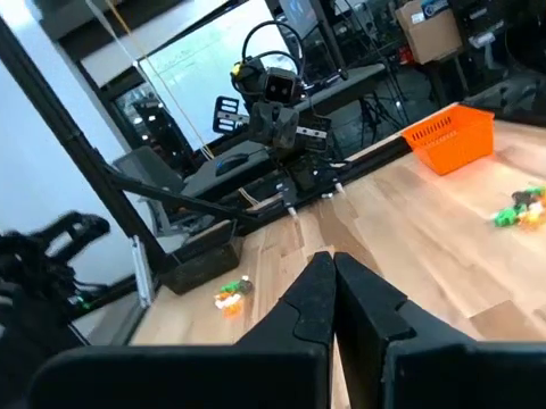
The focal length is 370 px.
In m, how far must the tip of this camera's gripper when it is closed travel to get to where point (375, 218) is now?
0.463

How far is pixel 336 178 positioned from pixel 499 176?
326 millimetres

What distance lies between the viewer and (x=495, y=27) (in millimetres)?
2000

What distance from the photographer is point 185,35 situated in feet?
10.316

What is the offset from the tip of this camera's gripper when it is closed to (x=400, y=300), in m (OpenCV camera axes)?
(0.006, 0.001, -0.036)

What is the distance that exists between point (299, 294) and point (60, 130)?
77.6 cm

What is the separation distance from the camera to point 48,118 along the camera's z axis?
71.4cm

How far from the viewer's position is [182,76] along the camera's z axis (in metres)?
3.231

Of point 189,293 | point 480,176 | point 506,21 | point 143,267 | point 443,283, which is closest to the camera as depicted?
point 443,283

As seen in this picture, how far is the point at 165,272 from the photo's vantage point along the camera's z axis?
2.448 feet

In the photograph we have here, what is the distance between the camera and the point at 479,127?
20.67 inches

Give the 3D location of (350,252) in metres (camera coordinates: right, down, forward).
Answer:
(0.108, 0.066, 0.498)

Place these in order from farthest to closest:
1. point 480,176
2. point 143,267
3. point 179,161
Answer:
point 179,161
point 143,267
point 480,176

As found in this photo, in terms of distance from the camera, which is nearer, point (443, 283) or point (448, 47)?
point (443, 283)

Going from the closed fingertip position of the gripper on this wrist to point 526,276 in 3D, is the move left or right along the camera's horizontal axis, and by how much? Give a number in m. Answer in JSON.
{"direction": "right", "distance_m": 0.204}

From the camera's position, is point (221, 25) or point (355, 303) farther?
point (221, 25)

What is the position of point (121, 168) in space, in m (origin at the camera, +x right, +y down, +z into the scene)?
(-1.180, -0.281, 2.976)

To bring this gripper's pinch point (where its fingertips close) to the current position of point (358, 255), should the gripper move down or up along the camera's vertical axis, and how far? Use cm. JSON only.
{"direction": "down", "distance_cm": 4.9}

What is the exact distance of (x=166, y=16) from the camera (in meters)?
3.234

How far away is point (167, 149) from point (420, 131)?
3321 mm

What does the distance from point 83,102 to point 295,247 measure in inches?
139.58

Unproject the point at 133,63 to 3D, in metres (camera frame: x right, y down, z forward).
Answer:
(-1.265, -1.295, 3.456)

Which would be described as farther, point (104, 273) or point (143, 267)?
point (104, 273)

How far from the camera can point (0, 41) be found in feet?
2.211

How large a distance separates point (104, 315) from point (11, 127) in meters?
2.511

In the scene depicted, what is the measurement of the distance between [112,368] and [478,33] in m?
2.510

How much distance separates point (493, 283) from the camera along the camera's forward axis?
0.319m
